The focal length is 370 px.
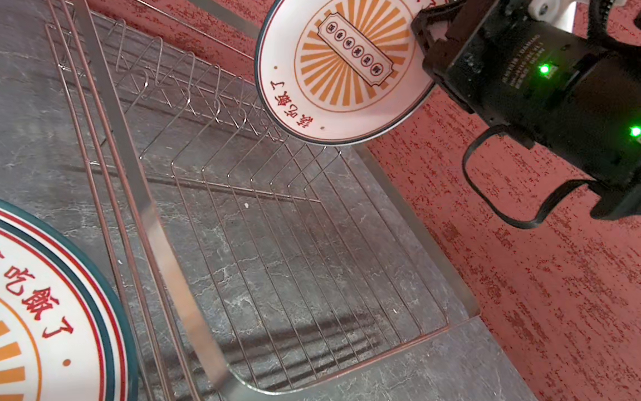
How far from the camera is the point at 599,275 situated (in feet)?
2.11

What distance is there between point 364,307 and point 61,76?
0.39m

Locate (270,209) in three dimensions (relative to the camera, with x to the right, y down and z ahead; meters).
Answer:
(-0.060, 0.012, 0.449)

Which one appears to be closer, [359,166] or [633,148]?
[633,148]

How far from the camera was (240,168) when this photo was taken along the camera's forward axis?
465mm

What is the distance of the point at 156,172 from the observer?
0.36 m

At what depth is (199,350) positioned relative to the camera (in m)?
0.14

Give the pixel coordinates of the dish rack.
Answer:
(152,222)

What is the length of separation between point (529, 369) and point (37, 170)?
0.80 meters

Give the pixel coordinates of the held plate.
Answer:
(351, 43)

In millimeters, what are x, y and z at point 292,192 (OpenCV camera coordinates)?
(-39, -8, 512)

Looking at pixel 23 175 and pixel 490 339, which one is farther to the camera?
pixel 490 339

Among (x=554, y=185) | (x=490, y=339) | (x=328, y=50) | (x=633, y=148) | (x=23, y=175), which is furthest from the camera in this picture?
(x=554, y=185)

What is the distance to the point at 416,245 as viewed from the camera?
703 mm

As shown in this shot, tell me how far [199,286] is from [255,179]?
0.19 metres

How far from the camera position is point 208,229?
1.160 ft

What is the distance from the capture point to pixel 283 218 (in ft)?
1.49

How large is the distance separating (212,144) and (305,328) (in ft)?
0.77

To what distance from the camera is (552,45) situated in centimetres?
22.4
